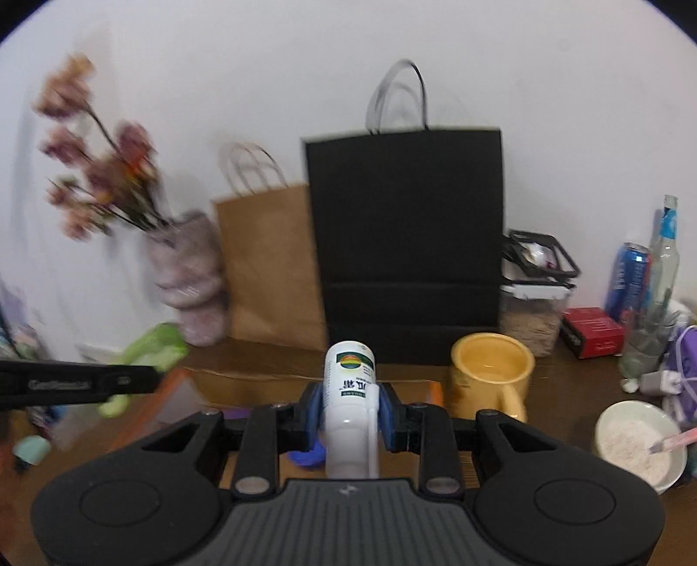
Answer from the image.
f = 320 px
Estimate the extra distance from the camera to the blue can at <627, 279> compared with the white spray bottle at <349, 405>. Answer in cm. Round it.
26
Estimate the distance from the camera to the yellow mug at <492, 370>. Answer in cm. Round it.
37
Please report the distance between the lens and the surface at <112, 466>. Answer in cm. Round it.
5
What's the camera's distance to the red box at <593, 331>? Answer in cm. Round it.
40
What's the camera depth reading for the surface at <509, 89>? Answer in cm. Round it.
34
How far away from the viewer does the surface at <170, 63> sit? Answer in cm. Round it.
42
